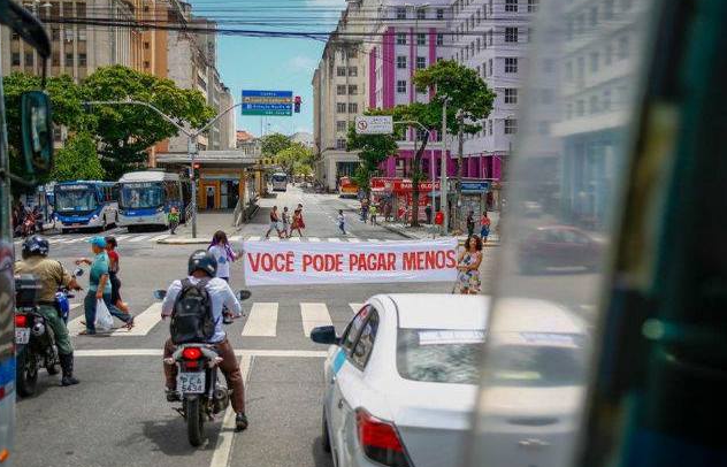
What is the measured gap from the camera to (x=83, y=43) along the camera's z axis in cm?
7145

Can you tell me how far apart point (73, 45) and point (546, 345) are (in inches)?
3033

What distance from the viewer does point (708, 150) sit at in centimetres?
102

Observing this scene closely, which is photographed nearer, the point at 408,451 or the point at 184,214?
the point at 408,451

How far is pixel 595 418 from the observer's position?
114 centimetres

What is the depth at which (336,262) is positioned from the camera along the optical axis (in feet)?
56.0

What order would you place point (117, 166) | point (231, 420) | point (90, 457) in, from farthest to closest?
point (117, 166) > point (231, 420) > point (90, 457)

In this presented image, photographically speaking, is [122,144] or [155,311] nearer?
[155,311]

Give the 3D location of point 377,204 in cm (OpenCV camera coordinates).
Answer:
(118, -241, 6428)

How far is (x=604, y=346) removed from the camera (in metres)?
1.13

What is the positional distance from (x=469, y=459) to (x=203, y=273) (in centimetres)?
548

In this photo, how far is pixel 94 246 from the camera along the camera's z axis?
11.2m

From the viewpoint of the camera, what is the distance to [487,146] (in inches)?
2639

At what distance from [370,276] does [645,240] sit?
53.3 feet

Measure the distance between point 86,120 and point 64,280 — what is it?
4955 centimetres

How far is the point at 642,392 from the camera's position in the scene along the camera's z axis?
108 cm

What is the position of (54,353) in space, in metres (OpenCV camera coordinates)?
(-3.50, 1.36, 8.92)

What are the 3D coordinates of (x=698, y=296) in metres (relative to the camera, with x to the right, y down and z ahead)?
(0.43, 0.08, 1.01)

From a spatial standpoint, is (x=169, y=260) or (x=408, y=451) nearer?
(x=408, y=451)

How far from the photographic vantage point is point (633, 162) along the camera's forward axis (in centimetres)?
110

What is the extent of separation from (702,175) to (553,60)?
0.38m

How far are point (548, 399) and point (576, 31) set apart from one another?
0.60 m

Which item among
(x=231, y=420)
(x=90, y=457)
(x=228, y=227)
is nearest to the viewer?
(x=90, y=457)
